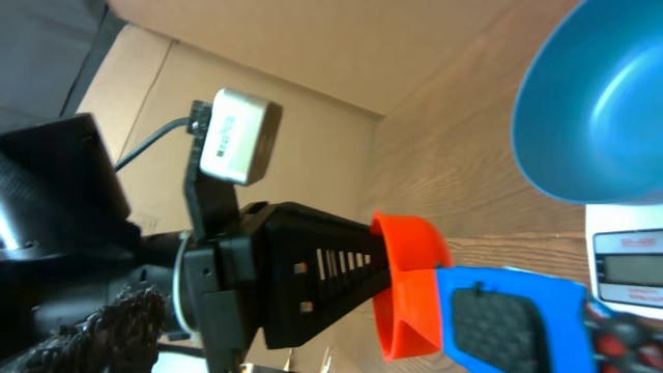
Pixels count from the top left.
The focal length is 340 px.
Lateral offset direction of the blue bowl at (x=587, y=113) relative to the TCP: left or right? right
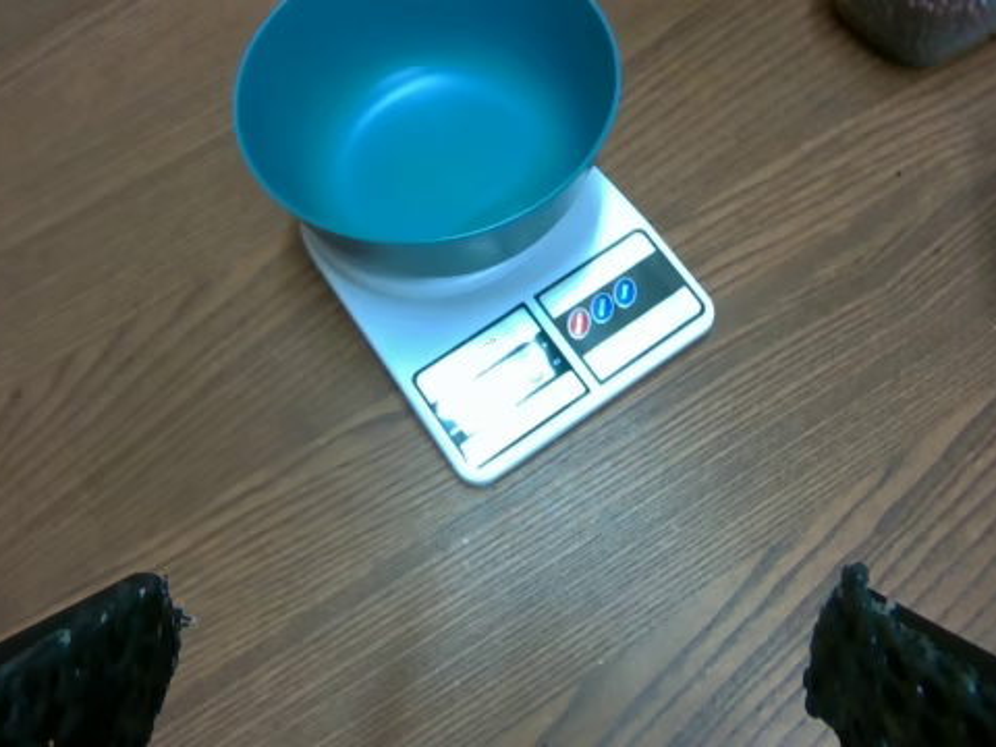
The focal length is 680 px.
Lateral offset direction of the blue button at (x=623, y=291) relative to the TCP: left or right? right
